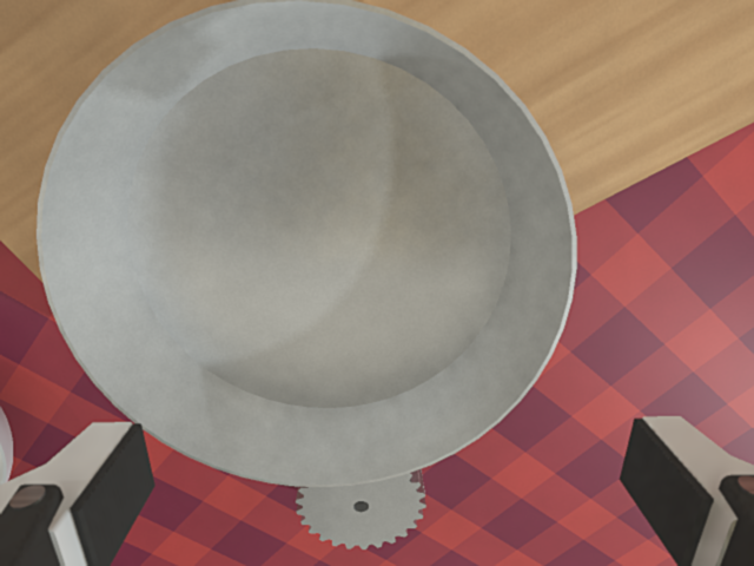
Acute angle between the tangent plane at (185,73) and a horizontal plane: 69 degrees
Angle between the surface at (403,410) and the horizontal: 69 degrees
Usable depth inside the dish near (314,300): 30 mm
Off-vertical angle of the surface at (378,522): 90 degrees
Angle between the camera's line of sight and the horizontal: 65 degrees
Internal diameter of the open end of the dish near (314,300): 141 mm
